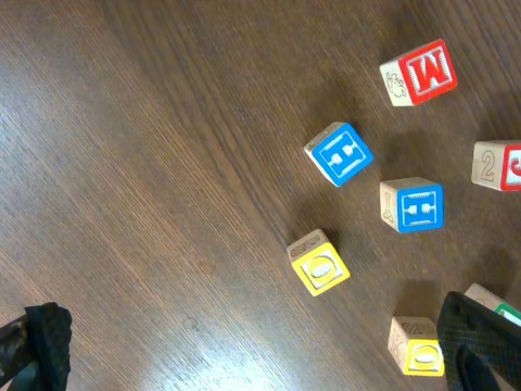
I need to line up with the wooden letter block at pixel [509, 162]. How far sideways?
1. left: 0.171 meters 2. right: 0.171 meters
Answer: 2.
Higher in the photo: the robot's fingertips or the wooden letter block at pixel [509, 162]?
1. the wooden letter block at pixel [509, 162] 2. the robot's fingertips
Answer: 1.
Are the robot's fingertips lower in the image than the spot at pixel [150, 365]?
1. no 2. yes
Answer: 1.
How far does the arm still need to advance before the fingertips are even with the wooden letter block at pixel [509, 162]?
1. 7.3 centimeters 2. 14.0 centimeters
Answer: 2.
